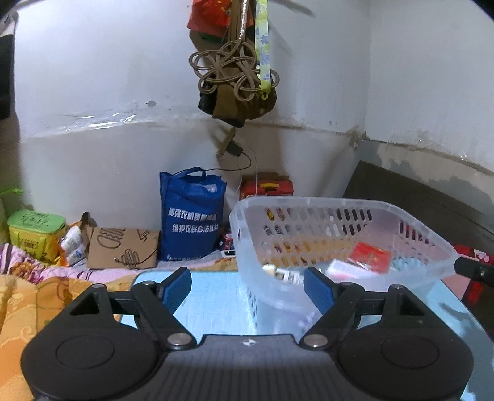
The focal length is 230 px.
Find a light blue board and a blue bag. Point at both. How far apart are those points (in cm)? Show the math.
Light blue board: pixel (213, 302), depth ≈ 29.8 cm
Blue bag: pixel (191, 216), depth ≈ 83.5 cm
Offset in the image plane ≈ 20.0 cm
Depth offset = 83.5 - 29.8 = 53.7 cm
Distance = sqrt(offset in the image plane^2 + depth offset^2) = sqrt(20.0^2 + 53.7^2) = 57.3 cm
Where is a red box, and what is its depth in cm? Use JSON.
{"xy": [370, 256], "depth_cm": 26.5}
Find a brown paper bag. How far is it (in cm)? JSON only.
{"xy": [123, 250], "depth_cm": 82.1}
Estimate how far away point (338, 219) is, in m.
0.335
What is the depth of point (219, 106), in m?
0.663
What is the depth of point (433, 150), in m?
0.794
